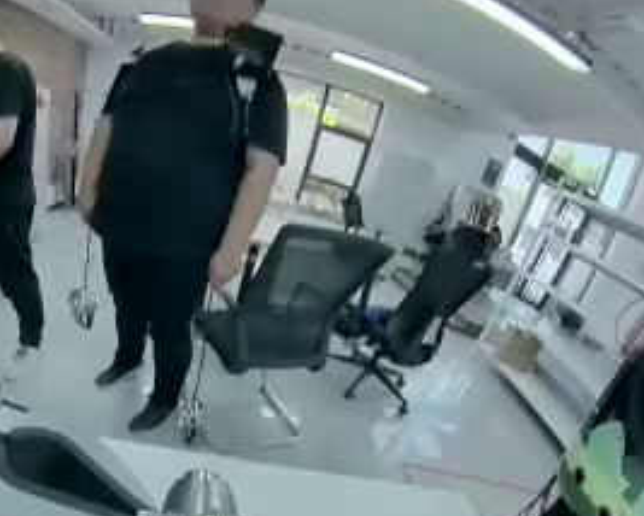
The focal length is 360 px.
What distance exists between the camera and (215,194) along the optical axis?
47.64 inches

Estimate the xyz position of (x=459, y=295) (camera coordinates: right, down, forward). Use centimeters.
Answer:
(76.9, 17.4, 216.9)

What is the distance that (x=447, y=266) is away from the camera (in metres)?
2.088

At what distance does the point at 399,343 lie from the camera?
7.339ft

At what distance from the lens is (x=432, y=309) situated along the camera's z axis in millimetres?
2172

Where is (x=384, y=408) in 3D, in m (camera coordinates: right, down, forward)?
(0.476, 0.986, 2.461)

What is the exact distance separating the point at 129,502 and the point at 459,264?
2103 mm

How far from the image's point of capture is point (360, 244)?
144.6 centimetres

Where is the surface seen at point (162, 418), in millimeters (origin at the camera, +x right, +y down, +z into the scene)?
(-743, 744, 1517)

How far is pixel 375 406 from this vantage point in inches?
96.21

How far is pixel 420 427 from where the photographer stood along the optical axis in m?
2.425

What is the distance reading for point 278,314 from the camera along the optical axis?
1.548 m

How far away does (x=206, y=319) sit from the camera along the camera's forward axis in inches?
61.57
